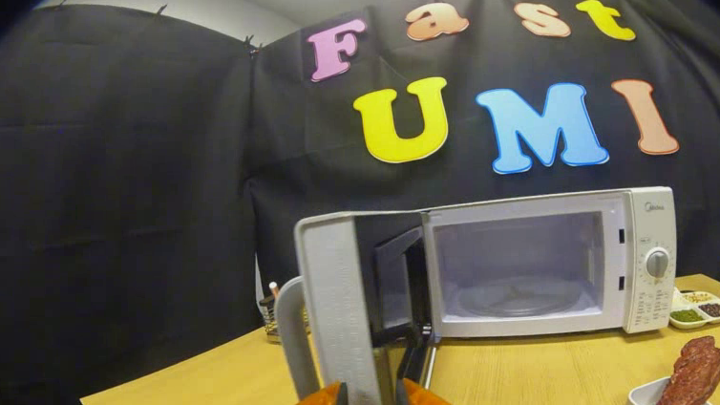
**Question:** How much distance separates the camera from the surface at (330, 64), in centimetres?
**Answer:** 109.8 cm

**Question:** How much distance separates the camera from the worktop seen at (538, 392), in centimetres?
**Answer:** 23.3 cm

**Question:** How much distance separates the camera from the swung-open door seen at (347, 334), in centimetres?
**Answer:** 13.3 cm

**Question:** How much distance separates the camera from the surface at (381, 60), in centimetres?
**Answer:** 100.9 cm

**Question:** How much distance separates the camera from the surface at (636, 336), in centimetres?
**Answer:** 26.2 cm

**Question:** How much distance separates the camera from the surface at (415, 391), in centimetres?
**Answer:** 11.1 cm

